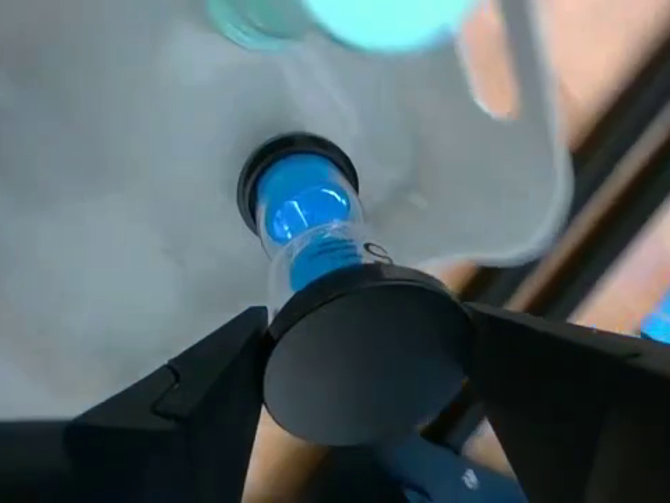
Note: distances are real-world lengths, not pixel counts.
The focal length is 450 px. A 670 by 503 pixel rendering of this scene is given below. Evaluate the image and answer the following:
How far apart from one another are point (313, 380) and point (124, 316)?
0.425 ft

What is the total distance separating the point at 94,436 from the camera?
40 mm

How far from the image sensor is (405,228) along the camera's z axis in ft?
0.661

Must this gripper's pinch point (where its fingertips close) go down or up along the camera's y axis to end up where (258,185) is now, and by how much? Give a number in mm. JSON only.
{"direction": "up", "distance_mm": 41}

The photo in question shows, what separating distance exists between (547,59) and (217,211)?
17.8cm

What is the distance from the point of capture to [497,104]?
22.3cm

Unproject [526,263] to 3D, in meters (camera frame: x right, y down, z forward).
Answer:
(0.108, 0.007, 0.257)

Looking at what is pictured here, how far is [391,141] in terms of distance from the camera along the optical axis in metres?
0.202

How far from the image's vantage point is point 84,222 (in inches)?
6.64

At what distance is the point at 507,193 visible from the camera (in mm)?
168

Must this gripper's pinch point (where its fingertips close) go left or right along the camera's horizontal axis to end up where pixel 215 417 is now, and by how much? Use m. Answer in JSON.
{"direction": "left", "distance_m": 0.027}

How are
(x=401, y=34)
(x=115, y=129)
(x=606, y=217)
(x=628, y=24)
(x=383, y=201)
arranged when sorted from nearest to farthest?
(x=401, y=34) → (x=115, y=129) → (x=383, y=201) → (x=628, y=24) → (x=606, y=217)

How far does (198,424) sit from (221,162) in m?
0.135

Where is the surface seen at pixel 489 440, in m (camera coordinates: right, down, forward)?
(0.103, 0.126, 0.304)

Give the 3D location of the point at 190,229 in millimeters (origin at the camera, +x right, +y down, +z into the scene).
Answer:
(-59, -9, 185)

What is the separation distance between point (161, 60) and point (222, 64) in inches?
0.85

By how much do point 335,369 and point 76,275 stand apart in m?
0.133

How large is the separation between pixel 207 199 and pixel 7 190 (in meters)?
0.069

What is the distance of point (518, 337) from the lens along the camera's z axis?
8.1 centimetres

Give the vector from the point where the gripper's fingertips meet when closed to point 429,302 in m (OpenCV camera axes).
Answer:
(0.010, -0.009, -0.021)

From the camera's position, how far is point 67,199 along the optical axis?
16.3 cm

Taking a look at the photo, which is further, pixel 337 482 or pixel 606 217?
pixel 606 217

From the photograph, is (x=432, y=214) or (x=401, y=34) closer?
(x=401, y=34)

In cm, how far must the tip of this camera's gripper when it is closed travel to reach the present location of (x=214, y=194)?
10.3

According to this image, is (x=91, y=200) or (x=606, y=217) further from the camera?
(x=606, y=217)

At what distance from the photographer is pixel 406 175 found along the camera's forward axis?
20.8 centimetres

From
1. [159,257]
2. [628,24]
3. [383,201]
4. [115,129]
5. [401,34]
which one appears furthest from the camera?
[628,24]
